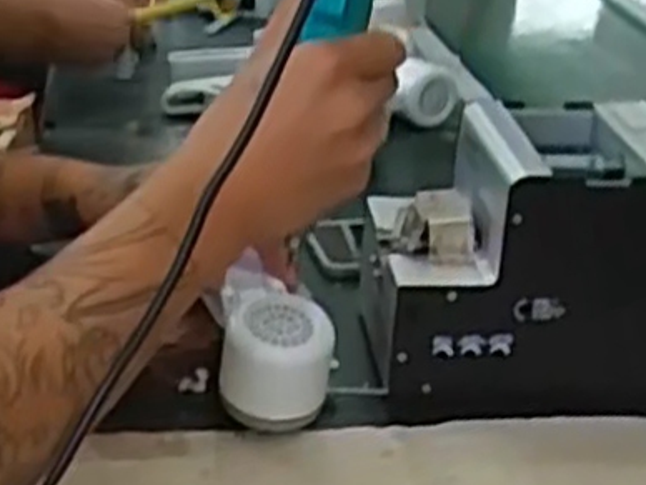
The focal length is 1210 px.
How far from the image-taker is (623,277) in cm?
65.7

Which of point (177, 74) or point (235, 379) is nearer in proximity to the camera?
point (235, 379)

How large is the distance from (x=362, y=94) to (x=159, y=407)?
0.22m

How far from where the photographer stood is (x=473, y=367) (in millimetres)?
679

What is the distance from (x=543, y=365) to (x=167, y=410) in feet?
0.69

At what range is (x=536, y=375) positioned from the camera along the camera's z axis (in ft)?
2.25

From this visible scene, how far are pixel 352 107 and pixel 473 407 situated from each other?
0.689 ft

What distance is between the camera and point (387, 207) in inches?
29.46

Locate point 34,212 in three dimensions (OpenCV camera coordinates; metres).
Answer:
(-0.184, -0.019, 0.764)

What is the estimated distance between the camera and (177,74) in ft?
3.56

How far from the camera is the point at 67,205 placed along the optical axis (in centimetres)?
75.5

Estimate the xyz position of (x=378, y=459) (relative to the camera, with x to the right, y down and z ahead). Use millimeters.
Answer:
(29, 114, 641)

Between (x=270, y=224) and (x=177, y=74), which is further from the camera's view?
(x=177, y=74)

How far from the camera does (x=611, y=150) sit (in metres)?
0.69

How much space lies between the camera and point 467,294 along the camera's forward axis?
659mm

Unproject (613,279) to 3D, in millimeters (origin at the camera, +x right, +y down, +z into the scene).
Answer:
(156, 20, 656)

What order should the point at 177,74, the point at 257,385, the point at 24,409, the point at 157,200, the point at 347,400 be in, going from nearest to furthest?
the point at 24,409 < the point at 157,200 < the point at 257,385 < the point at 347,400 < the point at 177,74

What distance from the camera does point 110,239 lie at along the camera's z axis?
0.54 meters

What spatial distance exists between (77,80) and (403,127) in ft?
1.04

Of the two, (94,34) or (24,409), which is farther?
(94,34)

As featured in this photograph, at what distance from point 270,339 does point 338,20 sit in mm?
167

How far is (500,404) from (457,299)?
0.239 ft

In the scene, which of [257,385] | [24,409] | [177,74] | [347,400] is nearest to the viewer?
[24,409]
